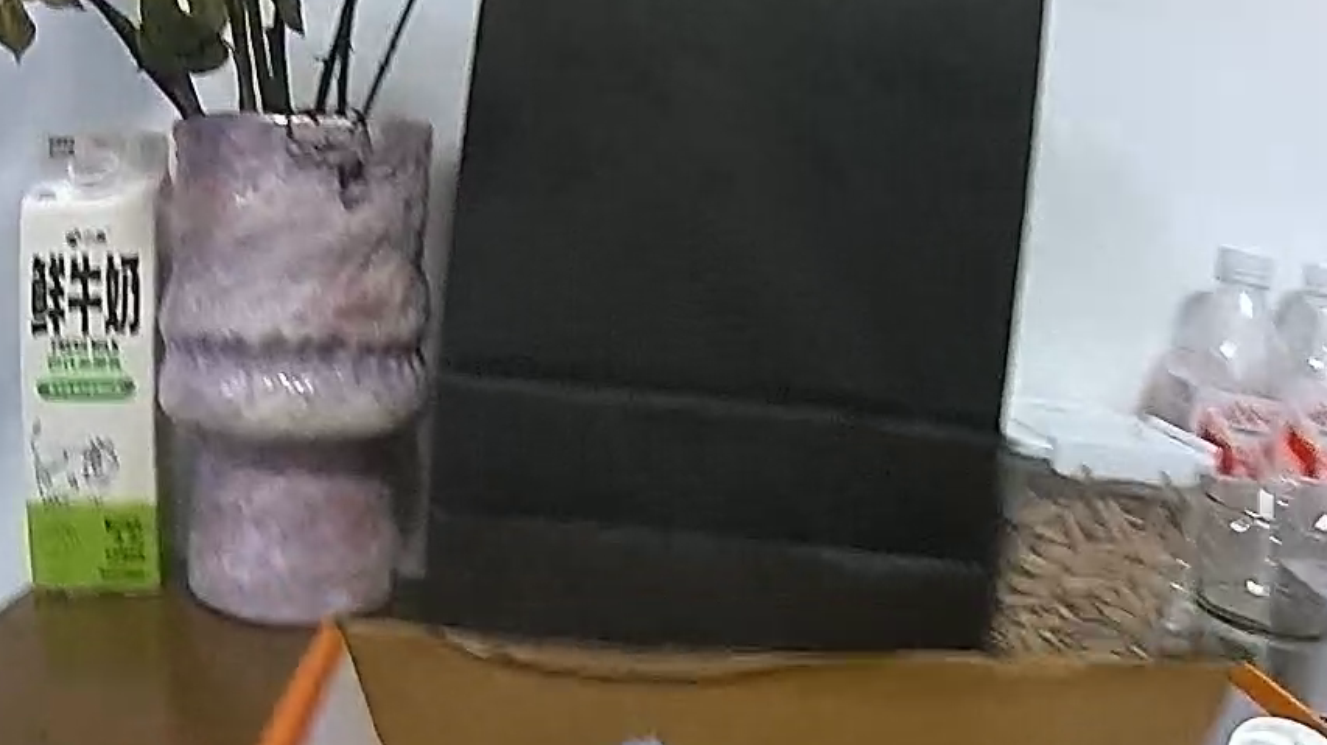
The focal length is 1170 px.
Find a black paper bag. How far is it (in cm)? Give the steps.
Pixel: (736, 188)
Opposite edges: (446, 278), (1010, 328)
Size in pixels = √((1010 - 446)² + (328 - 278)²) = 566 px
Actual size ≈ 25.3 cm
Distance = focal length · actual size / size in pixels = 1170 · 25.3 / 566 = 52.3 cm
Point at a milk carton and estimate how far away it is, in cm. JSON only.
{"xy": [89, 216], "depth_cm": 50.7}
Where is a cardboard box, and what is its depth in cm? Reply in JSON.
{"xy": [408, 744], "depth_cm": 38.4}
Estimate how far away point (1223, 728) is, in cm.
40.1
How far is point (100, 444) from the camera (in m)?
0.539
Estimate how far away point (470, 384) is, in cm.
51.6
